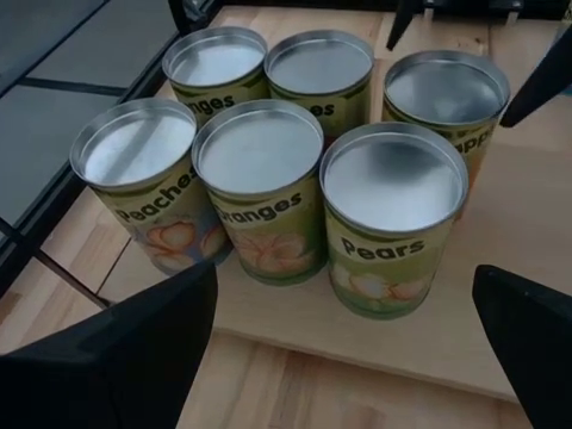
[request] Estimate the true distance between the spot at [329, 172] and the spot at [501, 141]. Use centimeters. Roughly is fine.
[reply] Estimated: 27 cm.
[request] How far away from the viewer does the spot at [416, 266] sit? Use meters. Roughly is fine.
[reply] Approximately 0.18 m.
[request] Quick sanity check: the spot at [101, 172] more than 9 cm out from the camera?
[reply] yes
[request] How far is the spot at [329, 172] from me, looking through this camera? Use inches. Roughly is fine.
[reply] Its depth is about 7 in.
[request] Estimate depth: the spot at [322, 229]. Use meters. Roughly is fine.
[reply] Somewhere near 0.23 m.
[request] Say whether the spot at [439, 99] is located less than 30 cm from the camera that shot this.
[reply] yes
